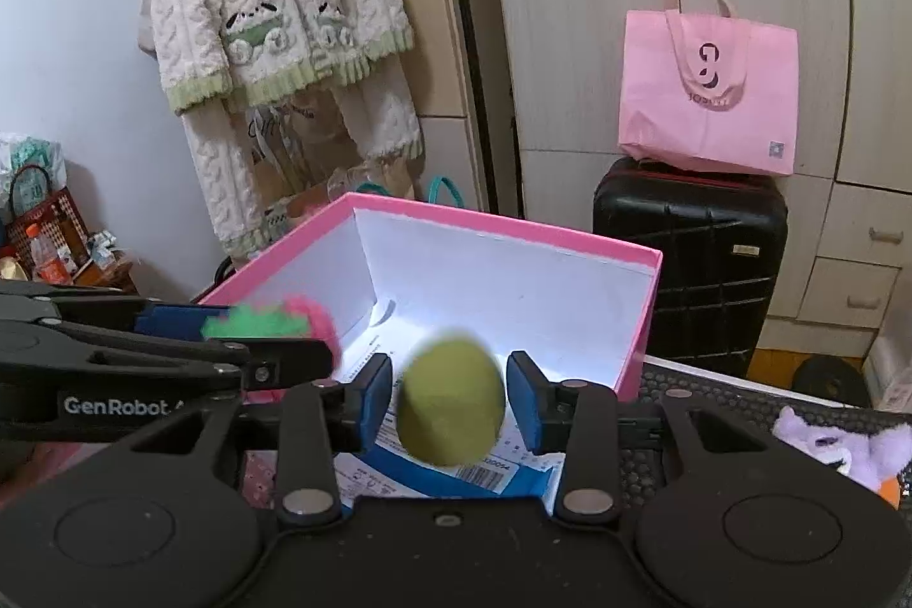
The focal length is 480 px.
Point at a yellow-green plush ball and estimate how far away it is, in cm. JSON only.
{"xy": [452, 400], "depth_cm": 12.9}
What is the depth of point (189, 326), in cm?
19.5
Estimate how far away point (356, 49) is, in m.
0.966
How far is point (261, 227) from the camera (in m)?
0.981
